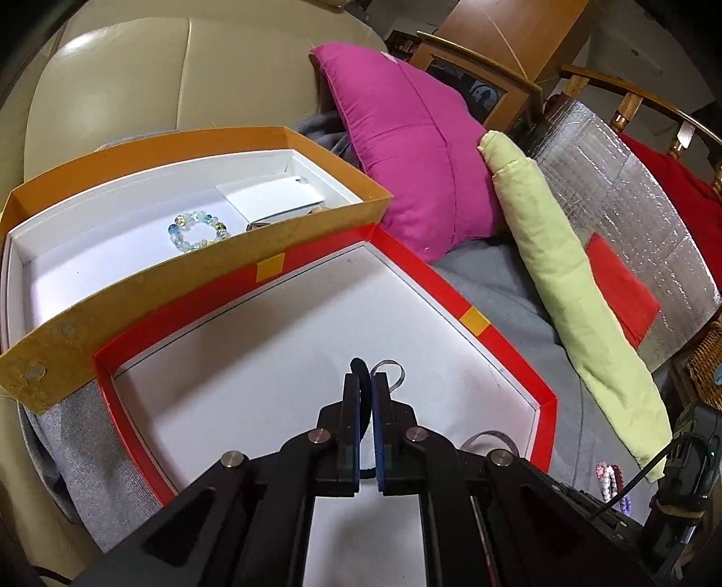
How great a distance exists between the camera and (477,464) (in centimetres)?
6.9

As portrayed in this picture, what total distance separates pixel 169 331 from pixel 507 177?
0.440 m

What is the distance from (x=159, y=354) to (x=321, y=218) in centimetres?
14.9

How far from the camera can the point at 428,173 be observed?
0.309m

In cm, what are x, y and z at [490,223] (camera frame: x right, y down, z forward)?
(21.0, -14.1, 40.0)

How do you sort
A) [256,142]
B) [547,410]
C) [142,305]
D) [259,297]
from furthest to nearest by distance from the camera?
[256,142] → [547,410] → [259,297] → [142,305]

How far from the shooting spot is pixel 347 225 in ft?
0.784

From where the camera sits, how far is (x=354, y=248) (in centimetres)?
27.5

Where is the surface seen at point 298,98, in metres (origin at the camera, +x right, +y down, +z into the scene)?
(-0.098, -0.335, 0.337)

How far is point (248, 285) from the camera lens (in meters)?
0.181

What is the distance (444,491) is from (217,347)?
15.3 centimetres

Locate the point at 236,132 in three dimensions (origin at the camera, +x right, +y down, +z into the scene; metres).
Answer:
(-0.148, -0.211, 0.257)

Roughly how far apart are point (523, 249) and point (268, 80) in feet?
1.524

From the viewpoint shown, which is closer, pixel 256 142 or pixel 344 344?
pixel 344 344

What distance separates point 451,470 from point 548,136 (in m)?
1.088

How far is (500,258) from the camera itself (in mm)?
417

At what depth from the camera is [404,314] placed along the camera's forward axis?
0.797ft

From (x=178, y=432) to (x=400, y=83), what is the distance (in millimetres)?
463

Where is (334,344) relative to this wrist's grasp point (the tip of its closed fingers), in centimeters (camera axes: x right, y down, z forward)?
(-1.8, -1.0, 6.4)

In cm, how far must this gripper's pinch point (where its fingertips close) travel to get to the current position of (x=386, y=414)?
4.1

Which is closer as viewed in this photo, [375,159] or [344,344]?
[344,344]

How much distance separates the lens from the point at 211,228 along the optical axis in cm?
21.1

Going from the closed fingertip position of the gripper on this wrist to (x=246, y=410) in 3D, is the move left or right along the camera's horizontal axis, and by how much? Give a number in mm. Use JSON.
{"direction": "left", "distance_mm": 65}

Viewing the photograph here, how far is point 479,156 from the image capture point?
35.8 centimetres

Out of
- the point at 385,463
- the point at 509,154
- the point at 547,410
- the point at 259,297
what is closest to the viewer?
the point at 385,463

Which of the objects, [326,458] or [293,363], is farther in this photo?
[293,363]

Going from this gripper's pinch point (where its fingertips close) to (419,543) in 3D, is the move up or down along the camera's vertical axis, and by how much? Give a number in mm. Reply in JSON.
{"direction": "down", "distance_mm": 105}
